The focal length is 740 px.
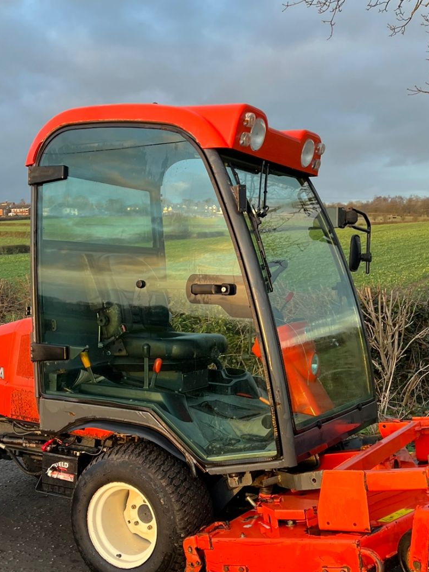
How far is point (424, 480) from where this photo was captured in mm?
3117

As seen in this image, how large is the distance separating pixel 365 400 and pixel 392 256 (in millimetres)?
27988

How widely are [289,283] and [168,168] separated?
0.87 metres

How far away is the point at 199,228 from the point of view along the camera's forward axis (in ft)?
12.0

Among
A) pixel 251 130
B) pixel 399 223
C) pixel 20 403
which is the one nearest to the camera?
pixel 251 130

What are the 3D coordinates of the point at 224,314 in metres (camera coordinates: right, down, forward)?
(0.05, 0.14, 3.61)

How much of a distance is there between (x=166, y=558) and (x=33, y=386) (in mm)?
1405

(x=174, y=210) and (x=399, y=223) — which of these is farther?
(x=399, y=223)

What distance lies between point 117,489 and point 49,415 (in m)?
0.58

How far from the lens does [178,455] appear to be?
3.54 metres

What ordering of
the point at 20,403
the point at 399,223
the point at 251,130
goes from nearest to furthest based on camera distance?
the point at 251,130 → the point at 20,403 → the point at 399,223

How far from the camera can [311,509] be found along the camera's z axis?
10.9 ft

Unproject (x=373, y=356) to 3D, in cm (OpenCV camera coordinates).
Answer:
(162, 72, 754)

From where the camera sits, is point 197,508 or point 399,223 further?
point 399,223

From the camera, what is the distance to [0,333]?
460cm

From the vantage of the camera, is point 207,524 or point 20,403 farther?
point 20,403

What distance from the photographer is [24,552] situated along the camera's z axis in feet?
14.2

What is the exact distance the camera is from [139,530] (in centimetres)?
381

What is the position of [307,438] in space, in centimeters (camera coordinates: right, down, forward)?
(43, 71, 344)

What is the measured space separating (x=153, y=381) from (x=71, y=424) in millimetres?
493

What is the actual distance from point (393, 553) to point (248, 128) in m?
2.00

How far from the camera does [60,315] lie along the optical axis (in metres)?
4.03

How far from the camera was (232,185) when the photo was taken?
3392 millimetres
